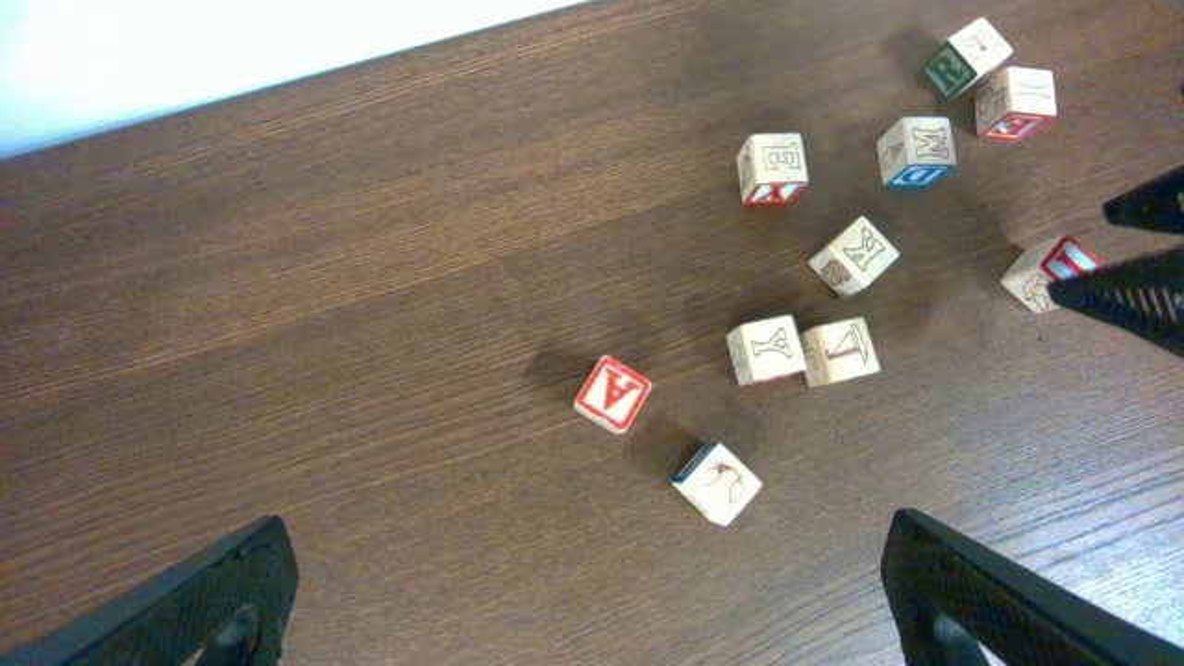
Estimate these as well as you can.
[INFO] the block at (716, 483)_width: 35 millimeters
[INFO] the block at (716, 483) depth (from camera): 303 millimeters
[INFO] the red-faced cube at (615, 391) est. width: 31 millimeters
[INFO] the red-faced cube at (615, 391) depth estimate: 308 millimeters
